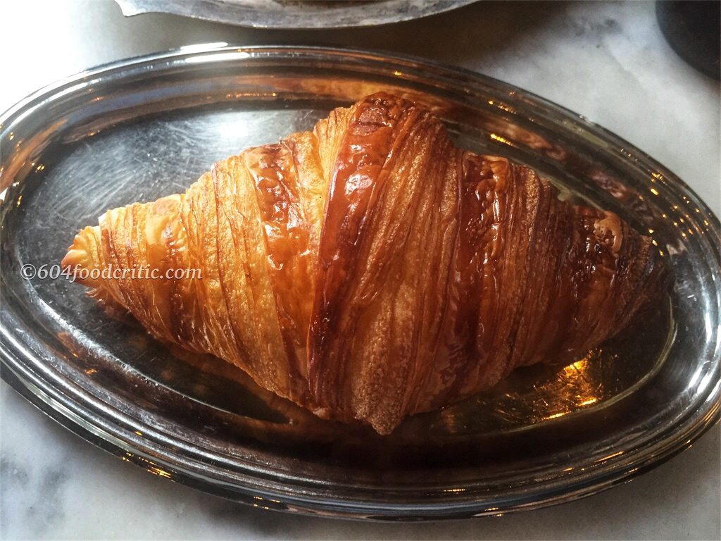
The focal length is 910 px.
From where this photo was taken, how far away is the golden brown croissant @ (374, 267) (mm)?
241 mm from the camera.
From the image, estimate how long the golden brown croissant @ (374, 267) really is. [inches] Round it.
I'd put the golden brown croissant @ (374, 267) at 6 in.
